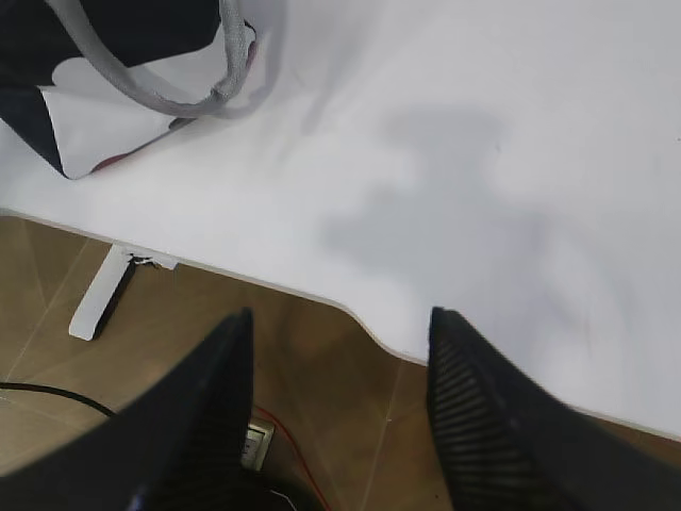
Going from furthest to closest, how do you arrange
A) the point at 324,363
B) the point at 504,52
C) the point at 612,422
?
the point at 324,363 → the point at 504,52 → the point at 612,422

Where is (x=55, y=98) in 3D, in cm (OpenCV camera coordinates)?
(-21.8, -10.5, 40.0)

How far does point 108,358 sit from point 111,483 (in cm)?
130.7

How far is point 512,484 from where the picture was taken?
7.0cm

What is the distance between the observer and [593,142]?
45.2 centimetres

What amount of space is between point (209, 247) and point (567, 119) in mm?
330

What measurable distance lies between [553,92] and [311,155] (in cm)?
22.8

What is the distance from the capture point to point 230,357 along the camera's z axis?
9.8 centimetres

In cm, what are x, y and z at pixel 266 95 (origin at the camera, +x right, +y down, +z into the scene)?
(-7.3, -13.5, 50.0)

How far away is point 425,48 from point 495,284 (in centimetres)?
24.9

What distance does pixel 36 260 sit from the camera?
4.428 ft

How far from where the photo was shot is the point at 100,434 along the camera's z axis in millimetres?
73

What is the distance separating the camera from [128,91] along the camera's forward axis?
36.1 cm

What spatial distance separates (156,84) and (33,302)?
112.7 centimetres

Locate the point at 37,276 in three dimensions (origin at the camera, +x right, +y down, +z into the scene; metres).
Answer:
(-0.770, 0.101, 1.330)

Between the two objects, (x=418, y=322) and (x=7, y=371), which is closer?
(x=418, y=322)

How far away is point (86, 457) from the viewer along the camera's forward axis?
67 millimetres

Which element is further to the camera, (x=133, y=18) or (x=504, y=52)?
(x=504, y=52)

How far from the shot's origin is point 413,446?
1101 millimetres

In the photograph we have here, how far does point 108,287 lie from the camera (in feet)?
4.19

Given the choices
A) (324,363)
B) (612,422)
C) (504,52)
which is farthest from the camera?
(324,363)

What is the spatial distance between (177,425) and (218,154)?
42.1 cm

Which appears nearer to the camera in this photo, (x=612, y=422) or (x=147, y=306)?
(x=612, y=422)
